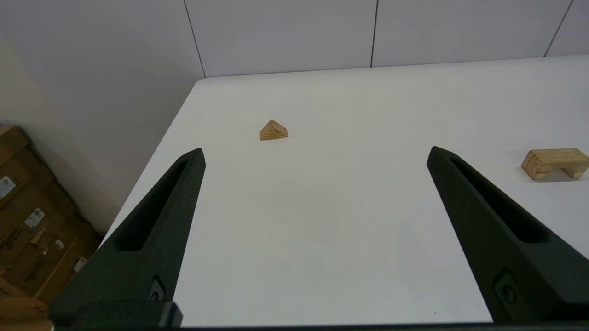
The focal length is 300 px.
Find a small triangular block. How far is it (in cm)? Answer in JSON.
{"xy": [273, 131], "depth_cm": 50.1}
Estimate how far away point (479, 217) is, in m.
0.089
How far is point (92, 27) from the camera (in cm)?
63.9
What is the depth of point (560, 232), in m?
0.332
